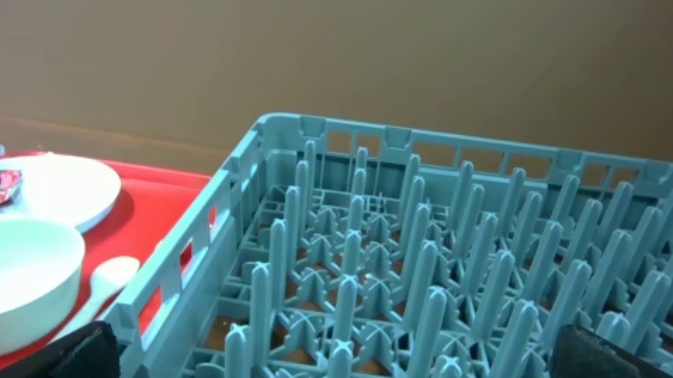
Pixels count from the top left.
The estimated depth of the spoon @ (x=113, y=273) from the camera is 37.7 cm.
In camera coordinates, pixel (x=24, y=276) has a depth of 36.1 cm.
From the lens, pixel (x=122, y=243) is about 42.4 cm away.
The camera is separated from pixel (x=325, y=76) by 59.9 cm.
